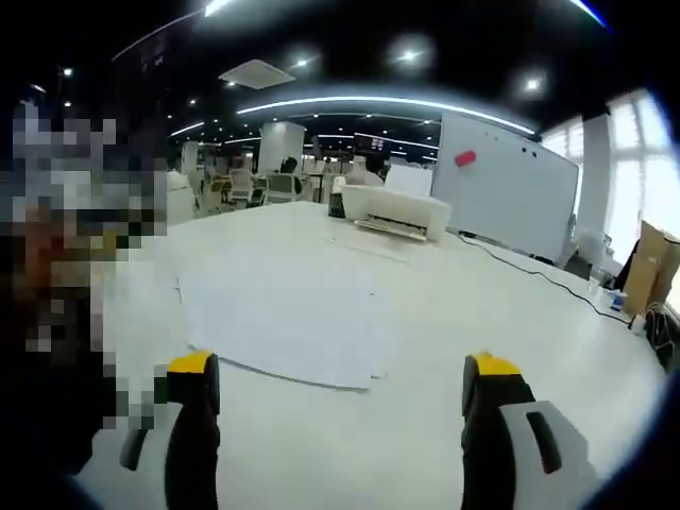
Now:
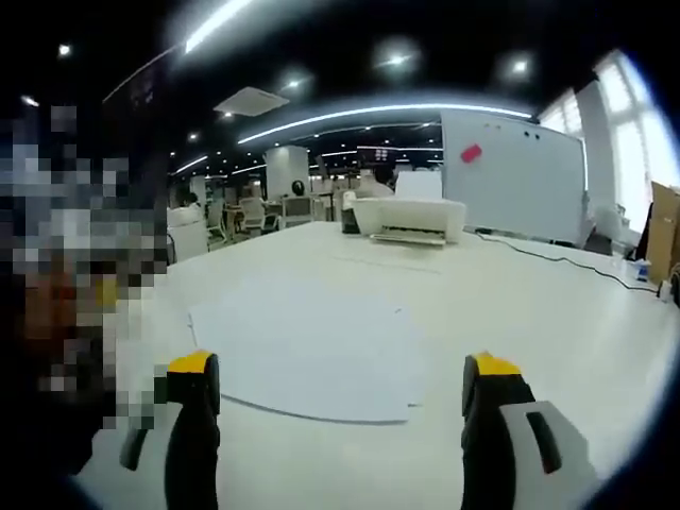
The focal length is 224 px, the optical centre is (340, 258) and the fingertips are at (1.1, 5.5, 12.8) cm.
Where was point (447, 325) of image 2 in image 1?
[418, 314]
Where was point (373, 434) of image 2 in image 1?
[338, 398]
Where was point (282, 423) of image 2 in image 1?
[258, 382]
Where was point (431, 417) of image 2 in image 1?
[394, 390]
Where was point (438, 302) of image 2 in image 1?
[411, 292]
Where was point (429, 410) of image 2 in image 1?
[393, 385]
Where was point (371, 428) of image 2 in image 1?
[336, 394]
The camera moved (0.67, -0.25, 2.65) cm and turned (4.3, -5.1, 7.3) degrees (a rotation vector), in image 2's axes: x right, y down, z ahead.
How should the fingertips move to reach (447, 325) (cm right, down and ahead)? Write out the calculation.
Match in image 1: (418, 314)
Lens distortion: too large to triangulate
Depth ≈ 28.0 cm
Right of the camera ≈ 15.1 cm
Down from the camera ≈ 9.5 cm
Offset = (right, down, depth) - fingertips = (15.1, 9.5, 28.0) - (1.1, 5.5, 12.8) = (14.0, 4.0, 15.2) cm
Between the fingers? no
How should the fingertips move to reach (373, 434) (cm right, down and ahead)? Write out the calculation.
Match in image 1: (338, 398)
Lens distortion: too large to triangulate
Depth ≈ 13.8 cm
Right of the camera ≈ 2.6 cm
Down from the camera ≈ 14.2 cm
Offset = (right, down, depth) - fingertips = (2.6, 14.2, 13.8) - (1.1, 5.5, 12.8) = (1.5, 8.7, 1.0) cm
Between the fingers? no
